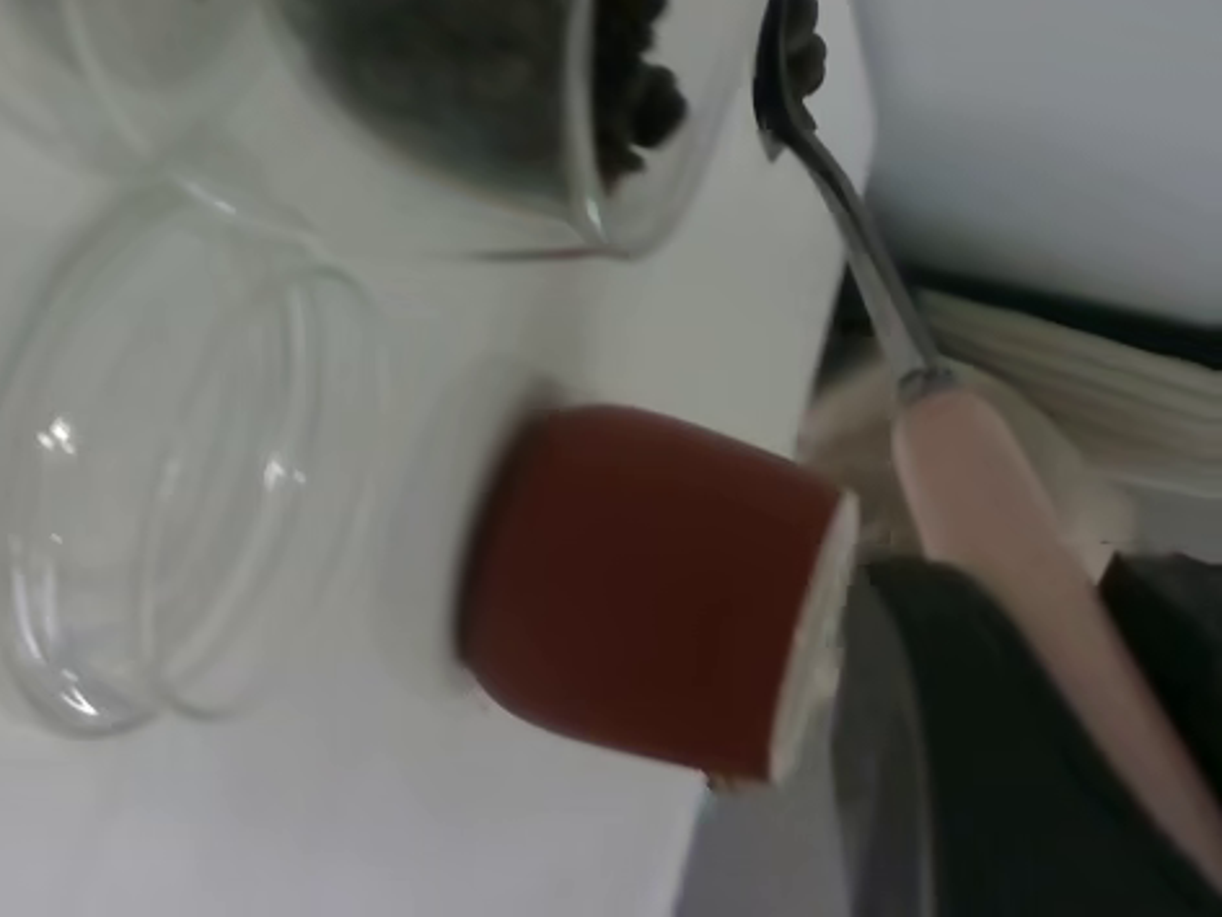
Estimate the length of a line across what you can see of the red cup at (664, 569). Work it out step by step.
True size ≈ 8.8 cm
Edge pixels: (613, 746), (705, 431)
Apparent size = sqrt((705 - 613)^2 + (746 - 431)^2) = 328 px
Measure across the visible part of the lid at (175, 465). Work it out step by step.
True size ≈ 9.3 cm
Edge pixels: (68, 732), (268, 235)
Apparent size = sqrt((268 - 68)^2 + (732 - 235)^2) = 536 px
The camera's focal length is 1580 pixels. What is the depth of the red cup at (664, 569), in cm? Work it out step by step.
Distance from the camera = focal length * true size / apparent size = 1580 * 8.8 / 328 = 42.4 cm
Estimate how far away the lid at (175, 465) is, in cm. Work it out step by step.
Distance from the camera = focal length * true size / apparent size = 1580 * 9.3 / 536 = 27.4 cm
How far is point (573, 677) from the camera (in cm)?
40.6
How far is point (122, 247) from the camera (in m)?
0.249
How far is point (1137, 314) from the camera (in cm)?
101.2
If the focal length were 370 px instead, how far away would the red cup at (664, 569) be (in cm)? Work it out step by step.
Distance from the camera = focal length * true size / apparent size = 370 * 8.8 / 328 = 9.9 cm
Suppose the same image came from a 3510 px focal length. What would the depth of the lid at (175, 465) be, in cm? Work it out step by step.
Distance from the camera = focal length * true size / apparent size = 3510 * 9.3 / 536 = 60.9 cm
